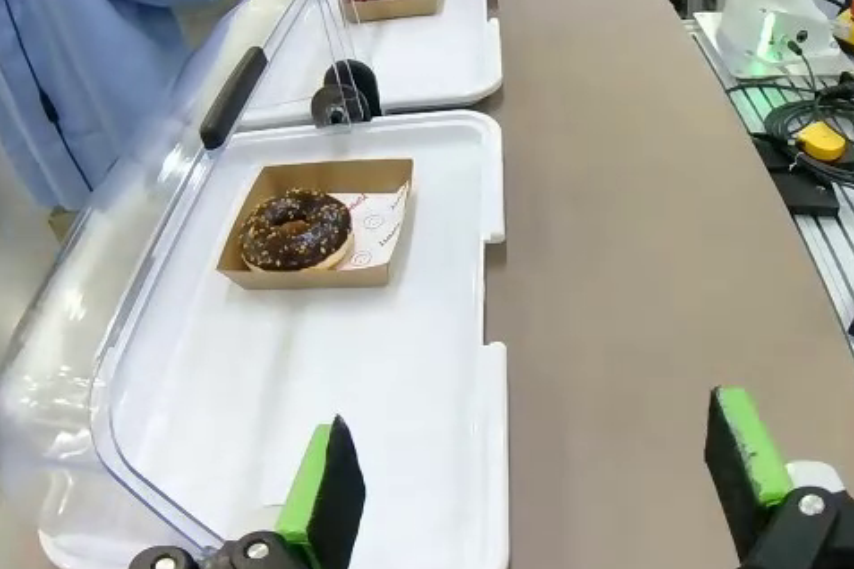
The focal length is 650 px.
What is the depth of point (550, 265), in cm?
49.4
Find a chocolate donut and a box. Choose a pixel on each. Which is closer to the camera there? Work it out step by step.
Chocolate donut: at (299, 229), depth ≈ 50.7 cm
Box: at (375, 188), depth ≈ 56.9 cm
Comparison: 50.7 < 56.9
Answer: chocolate donut
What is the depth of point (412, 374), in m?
0.423
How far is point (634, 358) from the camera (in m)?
0.423
